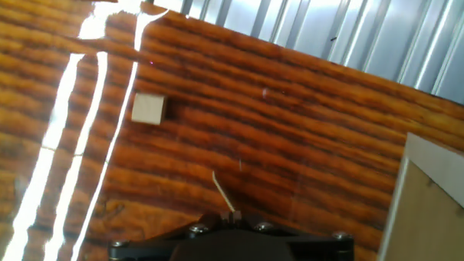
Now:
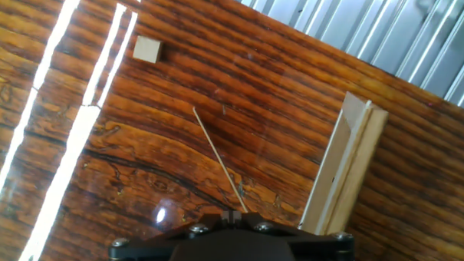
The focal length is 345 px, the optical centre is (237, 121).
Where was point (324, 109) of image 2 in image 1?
[380, 158]
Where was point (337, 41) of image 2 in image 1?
[386, 71]
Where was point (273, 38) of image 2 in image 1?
[303, 76]
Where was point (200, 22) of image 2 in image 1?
[211, 67]
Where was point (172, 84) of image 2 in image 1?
[184, 145]
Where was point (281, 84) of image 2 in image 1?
[320, 132]
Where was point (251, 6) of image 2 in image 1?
[271, 41]
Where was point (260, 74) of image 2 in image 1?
[292, 122]
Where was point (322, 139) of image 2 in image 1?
[383, 197]
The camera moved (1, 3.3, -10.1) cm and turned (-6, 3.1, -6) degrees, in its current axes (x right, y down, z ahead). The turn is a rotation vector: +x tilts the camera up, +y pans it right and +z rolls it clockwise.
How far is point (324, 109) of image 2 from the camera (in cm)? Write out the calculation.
Same point in image 1: (380, 158)
Lens distortion: small
Without the rotation = (380, 158) rotated by (6, -3.1, 6) degrees = (355, 135)
Parallax in x = 355 - 324 = 31 px
Pixels from centre = 355 - 237 = 118 px
Depth = (focal length * move right - pixels from centre * move ahead) / parallax = (345 * 1 - 118 * (-10.1)) / 31 = (345 - (-1191.8)) / 31 = 1536.8 / 31 = 49.6 cm
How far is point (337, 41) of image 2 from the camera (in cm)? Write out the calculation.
Same point in image 1: (386, 71)
Lens distortion: small
Without the rotation = (386, 71) rotated by (6, -3.1, 6) degrees = (373, 50)
Parallax in x = 373 - 337 = 36 px
Pixels from centre = 373 - 237 = 136 px
Depth = (focal length * move right - pixels from centre * move ahead) / parallax = (345 * 1 - 136 * (-10.1)) / 36 = (345 - (-1373.6)) / 36 = 1718.6 / 36 = 47.7 cm
